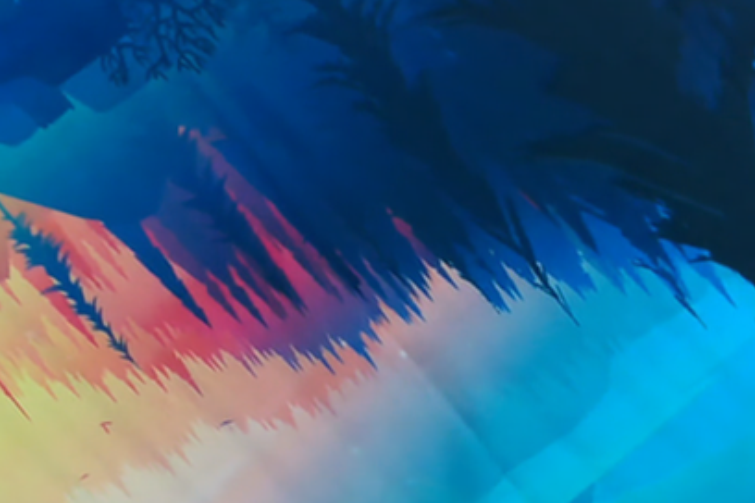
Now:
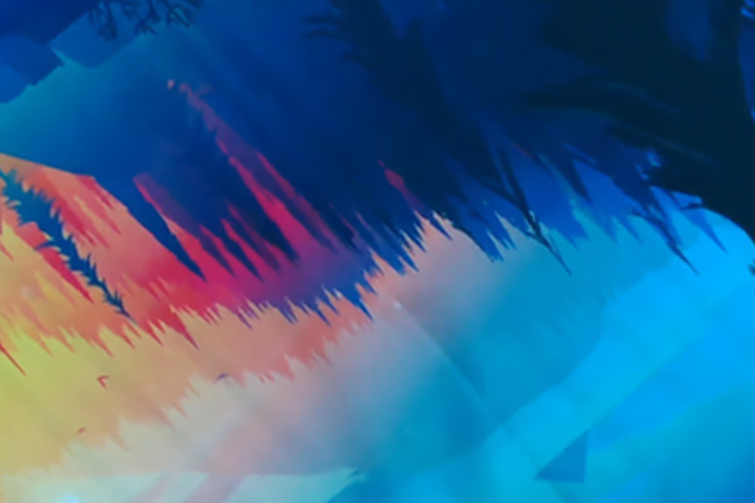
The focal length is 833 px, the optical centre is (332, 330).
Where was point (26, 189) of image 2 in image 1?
[35, 233]
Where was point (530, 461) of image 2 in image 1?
out of view
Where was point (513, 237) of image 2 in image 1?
[520, 288]
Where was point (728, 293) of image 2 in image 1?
[735, 346]
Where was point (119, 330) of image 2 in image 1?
[123, 375]
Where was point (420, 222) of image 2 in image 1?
[427, 271]
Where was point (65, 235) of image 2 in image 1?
[72, 280]
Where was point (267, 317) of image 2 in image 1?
[271, 364]
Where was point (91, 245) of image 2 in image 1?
[98, 289]
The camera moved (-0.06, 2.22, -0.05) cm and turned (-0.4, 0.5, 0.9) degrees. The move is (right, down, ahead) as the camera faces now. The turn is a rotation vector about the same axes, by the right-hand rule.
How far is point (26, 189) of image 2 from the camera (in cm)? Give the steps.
In image 1: (35, 233)
Lens distortion: small
Without the rotation = (35, 233) rotated by (0.4, -0.5, -0.9) degrees = (25, 232)
Parallax in y = 232 − 189 = 43 px
Pixels from centre = 232 − 330 = -98 px
Depth = (focal length × move down − pixels from centre × move ahead) ÷ parallax = (833 × 2.22 − (-98) × (-0.05)) ÷ 43 = (1849.26 − 4.9) ÷ 43 = 1844.36 ÷ 43 = 42.9 cm
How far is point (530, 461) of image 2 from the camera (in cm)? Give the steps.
In image 1: out of view, so can't triangulate
Estimated depth ≈ 43.9 cm
